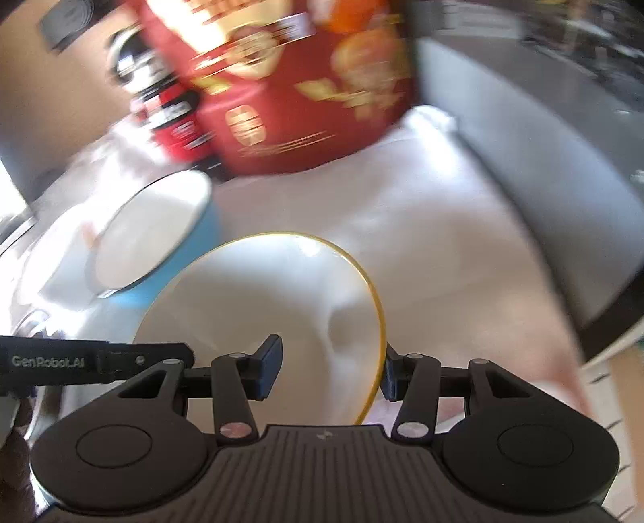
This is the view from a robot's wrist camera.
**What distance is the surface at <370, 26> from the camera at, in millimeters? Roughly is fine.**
231

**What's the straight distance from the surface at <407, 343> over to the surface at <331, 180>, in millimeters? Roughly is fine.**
188

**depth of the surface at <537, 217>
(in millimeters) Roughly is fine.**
160

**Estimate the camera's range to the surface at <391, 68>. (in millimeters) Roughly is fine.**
278

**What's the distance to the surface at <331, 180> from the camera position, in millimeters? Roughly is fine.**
301

